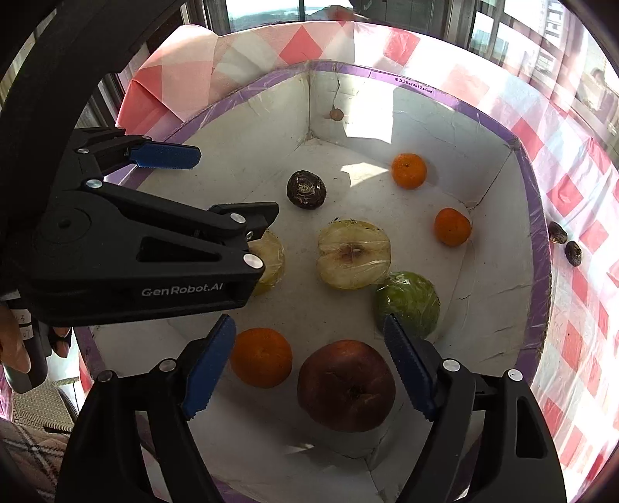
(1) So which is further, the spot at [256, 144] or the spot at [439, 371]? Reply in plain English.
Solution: My answer is the spot at [256, 144].
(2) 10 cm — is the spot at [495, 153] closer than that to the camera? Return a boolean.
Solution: false
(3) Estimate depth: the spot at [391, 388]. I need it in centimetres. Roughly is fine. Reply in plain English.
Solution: 12 cm, roughly.
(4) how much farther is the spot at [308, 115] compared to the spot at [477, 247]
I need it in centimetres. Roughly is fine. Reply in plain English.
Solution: Estimated 7 cm.
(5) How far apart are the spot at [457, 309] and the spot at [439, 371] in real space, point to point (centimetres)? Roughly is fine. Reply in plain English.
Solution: Straight line: 13 cm.
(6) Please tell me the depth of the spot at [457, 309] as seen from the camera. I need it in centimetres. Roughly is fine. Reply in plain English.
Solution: About 17 cm from the camera.
